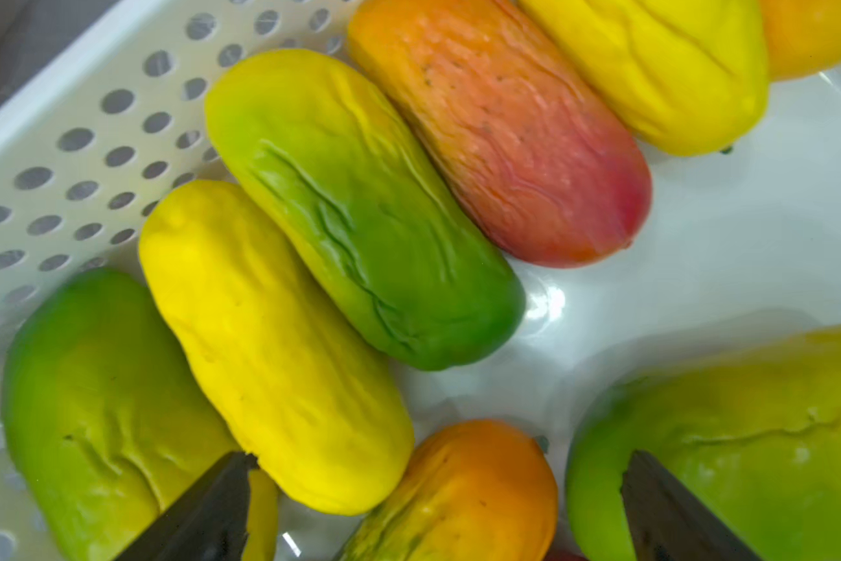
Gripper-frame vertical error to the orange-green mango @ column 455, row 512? down by 4 cm
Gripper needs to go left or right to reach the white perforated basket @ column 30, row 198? left
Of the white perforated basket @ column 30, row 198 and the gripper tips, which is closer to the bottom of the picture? the gripper tips
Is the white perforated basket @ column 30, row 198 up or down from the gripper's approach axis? up
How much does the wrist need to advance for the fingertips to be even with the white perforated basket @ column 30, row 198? about 5 cm
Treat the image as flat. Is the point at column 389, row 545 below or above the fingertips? below
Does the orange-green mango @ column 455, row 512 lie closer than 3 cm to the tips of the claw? no
